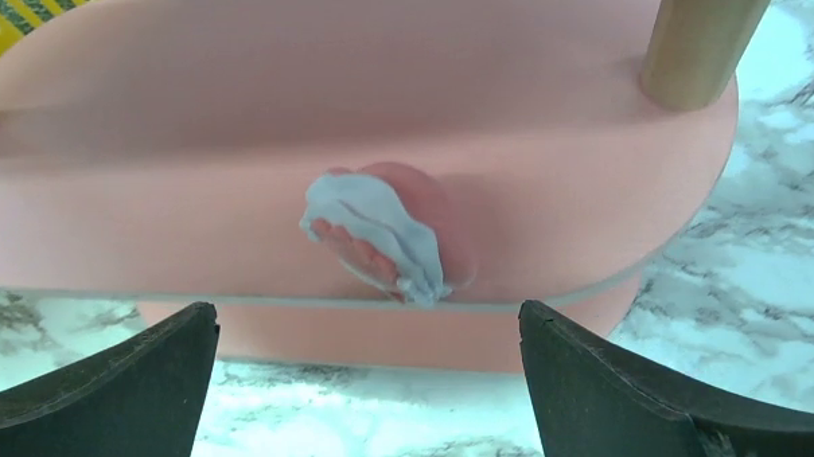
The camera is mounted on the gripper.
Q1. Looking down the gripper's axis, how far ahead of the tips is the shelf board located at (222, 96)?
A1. About 14.0 cm

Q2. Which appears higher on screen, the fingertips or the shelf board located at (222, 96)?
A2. The shelf board located at (222, 96)

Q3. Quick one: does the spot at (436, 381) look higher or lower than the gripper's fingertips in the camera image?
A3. Lower

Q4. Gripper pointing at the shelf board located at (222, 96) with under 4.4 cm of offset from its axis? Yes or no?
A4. No

